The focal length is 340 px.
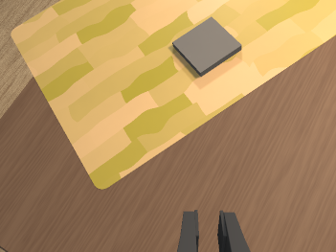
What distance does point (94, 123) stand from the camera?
1.231 ft

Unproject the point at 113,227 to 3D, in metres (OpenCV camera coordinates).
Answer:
(-0.052, 0.098, 0.317)

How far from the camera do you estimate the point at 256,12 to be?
404mm

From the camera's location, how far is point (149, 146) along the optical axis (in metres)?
0.35

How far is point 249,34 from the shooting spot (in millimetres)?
391

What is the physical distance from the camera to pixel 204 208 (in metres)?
0.31

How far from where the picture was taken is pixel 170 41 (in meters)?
0.41

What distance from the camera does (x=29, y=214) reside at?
0.34m

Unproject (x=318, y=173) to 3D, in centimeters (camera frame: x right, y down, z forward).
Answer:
(13.8, 4.4, 30.3)

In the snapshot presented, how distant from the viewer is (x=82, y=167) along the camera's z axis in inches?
13.89
